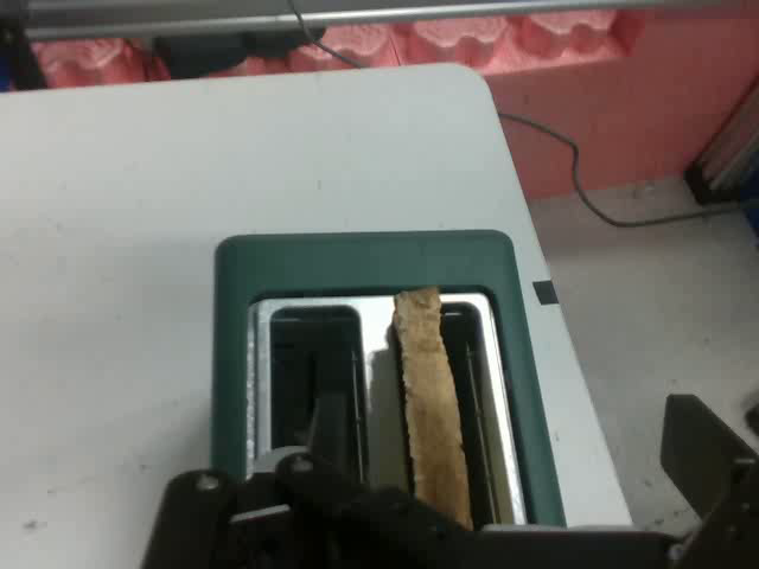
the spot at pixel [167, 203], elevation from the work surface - 0in.
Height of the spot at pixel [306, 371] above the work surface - 4in.
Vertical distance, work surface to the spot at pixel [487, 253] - 7in.
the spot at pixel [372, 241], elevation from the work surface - 7in.
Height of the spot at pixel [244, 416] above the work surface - 6in.
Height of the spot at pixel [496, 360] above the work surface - 6in.
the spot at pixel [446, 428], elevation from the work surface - 8in.
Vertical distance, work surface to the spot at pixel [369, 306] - 7in.
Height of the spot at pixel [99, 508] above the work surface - 0in.
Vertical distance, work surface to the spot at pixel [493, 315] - 6in.
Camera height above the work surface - 16in.
